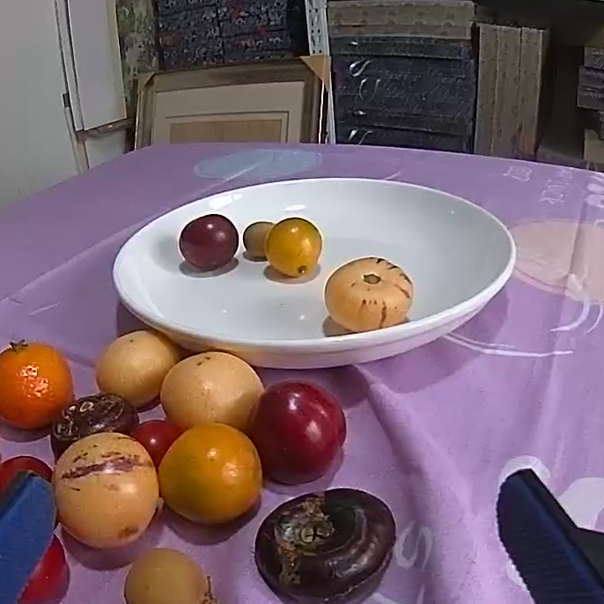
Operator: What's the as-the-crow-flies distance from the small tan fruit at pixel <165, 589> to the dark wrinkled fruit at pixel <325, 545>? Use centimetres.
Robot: 5.4 cm.
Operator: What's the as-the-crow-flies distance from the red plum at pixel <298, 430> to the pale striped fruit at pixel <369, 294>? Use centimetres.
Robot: 9.6 cm.
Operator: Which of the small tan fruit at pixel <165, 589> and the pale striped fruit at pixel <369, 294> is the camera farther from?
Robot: The pale striped fruit.
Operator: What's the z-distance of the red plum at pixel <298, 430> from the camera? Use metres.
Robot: 0.204 m.
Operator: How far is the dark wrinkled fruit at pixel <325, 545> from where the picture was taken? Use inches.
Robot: 6.6 in.
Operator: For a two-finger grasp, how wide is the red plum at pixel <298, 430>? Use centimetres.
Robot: 3.7 cm.
